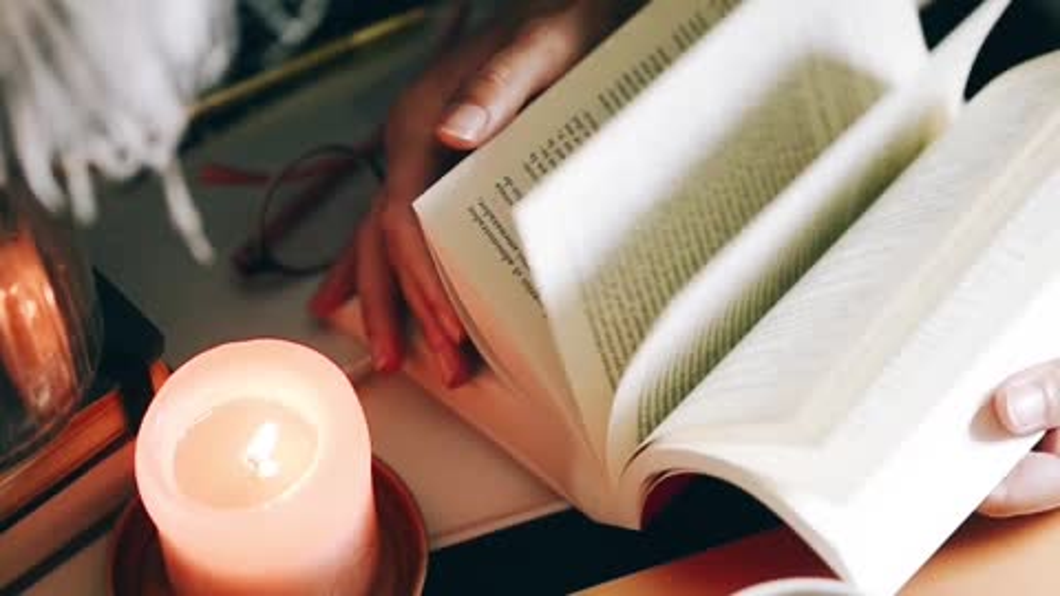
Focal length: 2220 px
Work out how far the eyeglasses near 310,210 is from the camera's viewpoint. 770 mm
